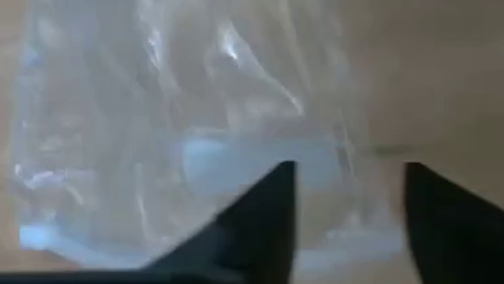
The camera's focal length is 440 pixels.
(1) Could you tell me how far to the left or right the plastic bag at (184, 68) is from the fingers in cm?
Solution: Left: 5.8 centimeters.
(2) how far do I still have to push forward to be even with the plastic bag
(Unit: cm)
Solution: 6.3 centimeters.
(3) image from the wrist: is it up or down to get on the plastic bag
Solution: Up.
